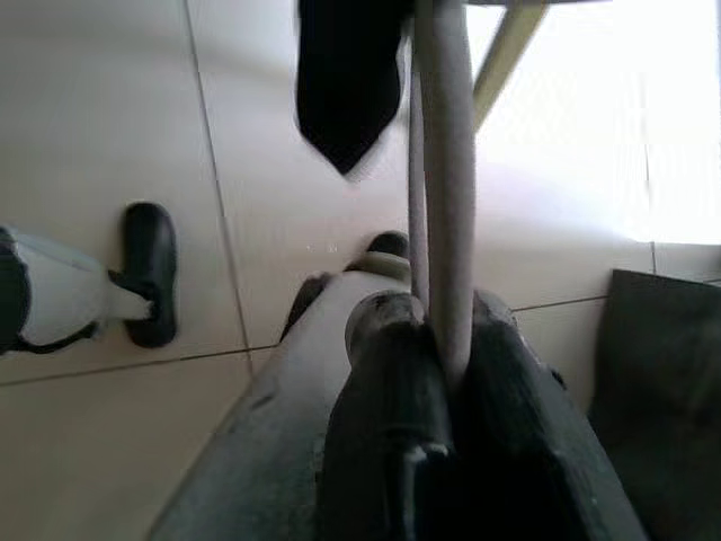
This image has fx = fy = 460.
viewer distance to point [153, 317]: 57.6 cm
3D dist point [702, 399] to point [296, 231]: 51.9 cm
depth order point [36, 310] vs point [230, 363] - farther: Point [230, 363]
